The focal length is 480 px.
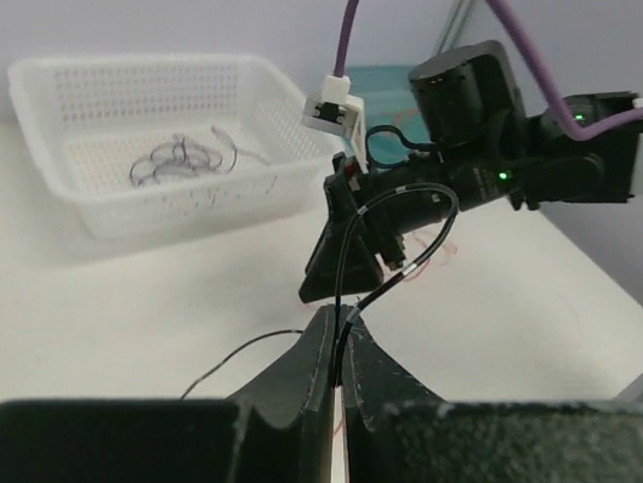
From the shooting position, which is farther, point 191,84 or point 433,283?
point 191,84

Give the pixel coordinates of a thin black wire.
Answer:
(455, 215)

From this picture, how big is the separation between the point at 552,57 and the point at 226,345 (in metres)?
0.750

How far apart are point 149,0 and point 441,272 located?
53.5 centimetres

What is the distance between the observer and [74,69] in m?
0.616

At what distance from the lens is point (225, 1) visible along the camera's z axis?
697mm

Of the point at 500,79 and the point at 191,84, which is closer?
the point at 500,79

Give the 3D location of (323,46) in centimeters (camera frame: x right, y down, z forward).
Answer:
(0.4, -34.2, 84.9)

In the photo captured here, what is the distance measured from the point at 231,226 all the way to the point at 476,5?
27.11 inches

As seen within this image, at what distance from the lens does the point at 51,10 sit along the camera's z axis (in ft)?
1.943

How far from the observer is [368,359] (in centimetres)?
9.6

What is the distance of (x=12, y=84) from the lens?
0.550 m

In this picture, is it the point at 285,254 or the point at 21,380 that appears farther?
the point at 285,254

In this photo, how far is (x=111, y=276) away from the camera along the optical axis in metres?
0.533

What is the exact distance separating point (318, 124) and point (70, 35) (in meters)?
0.448

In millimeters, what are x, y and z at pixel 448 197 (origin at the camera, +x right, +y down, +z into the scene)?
(99, -34, 369)

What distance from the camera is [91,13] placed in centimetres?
61.7

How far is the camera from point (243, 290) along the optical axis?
0.563m
